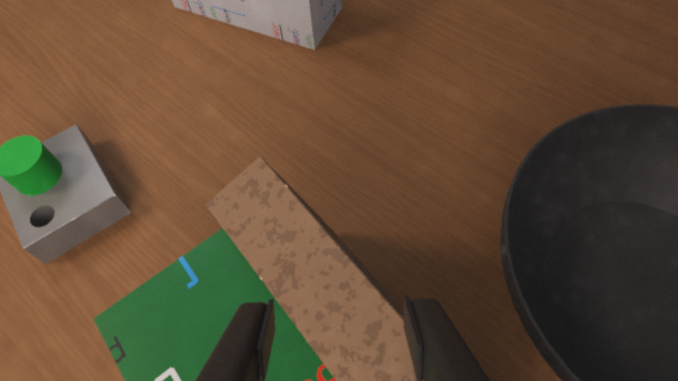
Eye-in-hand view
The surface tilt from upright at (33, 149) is 90 deg.
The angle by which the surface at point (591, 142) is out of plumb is 27 deg.
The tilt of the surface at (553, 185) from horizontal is 46 deg.
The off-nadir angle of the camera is 29 deg.
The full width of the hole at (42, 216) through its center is 14 millimeters.
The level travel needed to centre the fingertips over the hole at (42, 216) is 198 millimeters.
